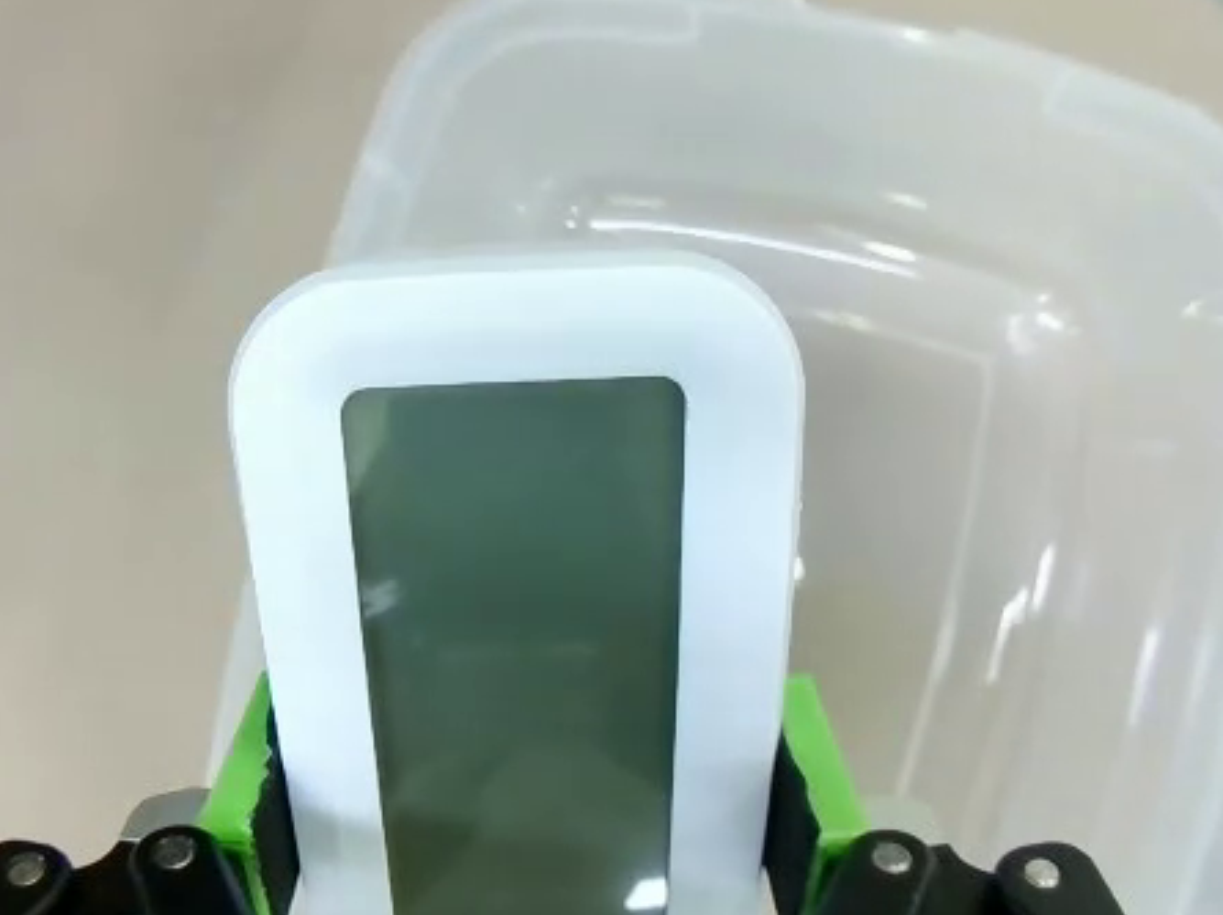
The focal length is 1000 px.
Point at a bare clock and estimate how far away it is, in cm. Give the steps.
Position in the image: (515, 680)
Edges: (267, 651), (784, 651)
Apparent size = 784 - 267 = 517 px
Physical size ≈ 6.2 cm
Distance = focal length · physical size / apparent size = 1000 · 6.2 / 517 = 12.0 cm
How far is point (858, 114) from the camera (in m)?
0.227
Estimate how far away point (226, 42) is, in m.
0.344
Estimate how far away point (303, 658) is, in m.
0.115
